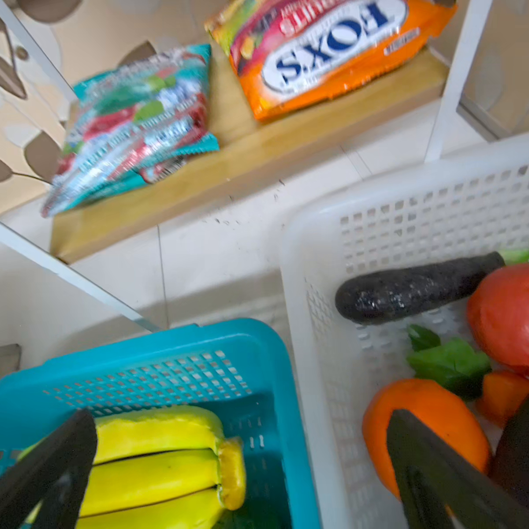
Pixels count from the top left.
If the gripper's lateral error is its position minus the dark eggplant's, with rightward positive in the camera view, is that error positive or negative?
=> negative
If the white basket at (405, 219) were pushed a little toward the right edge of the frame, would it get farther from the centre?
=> yes
